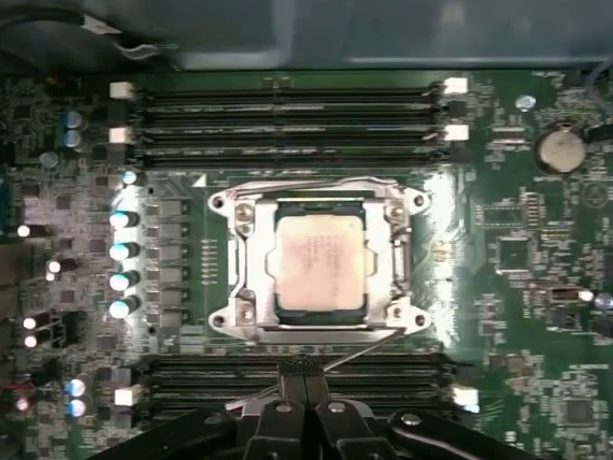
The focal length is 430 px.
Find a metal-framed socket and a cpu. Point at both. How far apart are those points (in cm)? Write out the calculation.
Metal-framed socket: pixel (239, 272), depth ≈ 19.7 cm
Cpu: pixel (321, 262), depth ≈ 19.3 cm
Offset across the image ≈ 3.7 cm
Depth offset = 19.7 - 19.3 = 0.4 cm
Total distance = sqrt(offset across the image^2 + depth offset^2) = sqrt(3.7^2 + 0.4^2) = 3.7 cm
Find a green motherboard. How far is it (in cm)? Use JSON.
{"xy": [536, 272], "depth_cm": 20.0}
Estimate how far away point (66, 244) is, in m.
0.201
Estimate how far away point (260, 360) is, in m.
0.198
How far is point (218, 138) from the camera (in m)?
0.199
